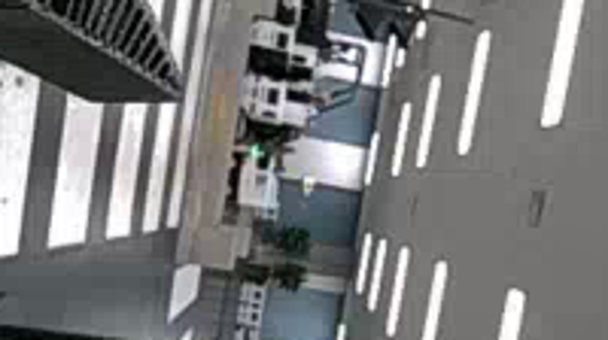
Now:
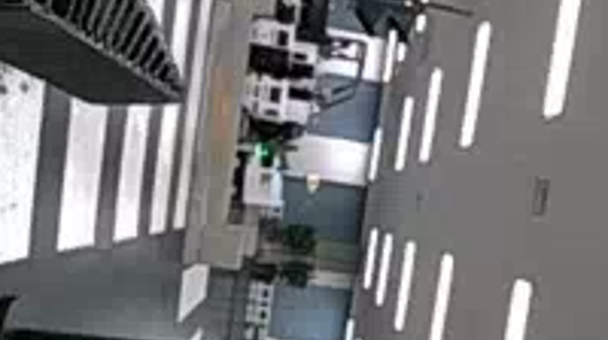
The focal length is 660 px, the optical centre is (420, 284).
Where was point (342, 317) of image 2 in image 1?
[333, 321]
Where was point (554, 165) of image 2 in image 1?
[552, 174]
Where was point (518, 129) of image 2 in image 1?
[516, 136]
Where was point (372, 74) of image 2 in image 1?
[371, 79]
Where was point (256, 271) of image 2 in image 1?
[249, 273]
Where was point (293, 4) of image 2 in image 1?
[294, 7]
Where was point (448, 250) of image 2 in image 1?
[442, 257]
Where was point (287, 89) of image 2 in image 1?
[285, 91]
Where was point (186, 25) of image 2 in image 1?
[186, 24]
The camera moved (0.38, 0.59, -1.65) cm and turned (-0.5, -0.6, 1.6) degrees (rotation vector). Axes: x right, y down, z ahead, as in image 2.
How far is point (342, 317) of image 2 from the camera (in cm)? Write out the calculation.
Same point in image 1: (333, 321)
Lens distortion: small
With the camera's turn undone = (333, 321) rotated by (0.5, 0.6, -1.6) degrees = (341, 317)
Parallax in x = 341 - 342 = -1 px, too small to triangulate
Depth ~ 1077.6 cm
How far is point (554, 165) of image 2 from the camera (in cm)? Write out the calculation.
Same point in image 1: (552, 174)
Lens distortion: small
With the camera's turn undone = (552, 174) rotated by (0.5, 0.6, -1.6) degrees = (556, 164)
Parallax in x = 556 - 554 = 2 px, too small to triangulate
Depth ~ 415.6 cm
